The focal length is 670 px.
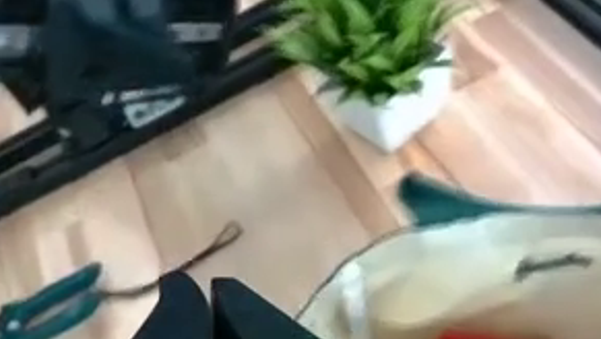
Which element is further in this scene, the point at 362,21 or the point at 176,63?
the point at 362,21

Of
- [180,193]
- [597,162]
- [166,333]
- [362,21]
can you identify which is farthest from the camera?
[180,193]

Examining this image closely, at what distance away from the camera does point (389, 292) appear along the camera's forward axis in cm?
31.4

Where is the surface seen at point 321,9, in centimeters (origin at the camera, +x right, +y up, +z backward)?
(1.0, 9.7, -42.5)

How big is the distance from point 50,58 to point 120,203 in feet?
0.808

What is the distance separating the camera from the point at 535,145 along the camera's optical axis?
1.614 ft

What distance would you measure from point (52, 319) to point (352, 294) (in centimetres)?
27.8

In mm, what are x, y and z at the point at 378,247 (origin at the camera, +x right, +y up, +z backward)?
(33, -35, -312)

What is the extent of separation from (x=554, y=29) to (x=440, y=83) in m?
0.117

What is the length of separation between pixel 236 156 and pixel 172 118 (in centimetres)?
7.2

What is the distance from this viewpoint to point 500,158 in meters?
0.492

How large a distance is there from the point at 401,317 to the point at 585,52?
0.293 m

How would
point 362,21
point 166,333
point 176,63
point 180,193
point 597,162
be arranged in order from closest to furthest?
point 166,333, point 176,63, point 362,21, point 597,162, point 180,193

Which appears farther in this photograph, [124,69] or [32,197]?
[32,197]

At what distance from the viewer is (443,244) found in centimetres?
30.7

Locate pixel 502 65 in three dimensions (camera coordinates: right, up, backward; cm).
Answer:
(14.4, 7.6, -53.8)

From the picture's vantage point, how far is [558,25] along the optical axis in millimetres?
548

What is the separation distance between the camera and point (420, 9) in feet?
1.404

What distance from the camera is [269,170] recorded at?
53.1cm

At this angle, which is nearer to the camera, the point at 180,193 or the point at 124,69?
the point at 124,69

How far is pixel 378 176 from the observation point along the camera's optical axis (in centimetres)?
50.5

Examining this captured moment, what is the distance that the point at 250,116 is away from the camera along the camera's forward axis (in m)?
0.567

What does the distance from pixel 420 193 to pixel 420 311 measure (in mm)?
54
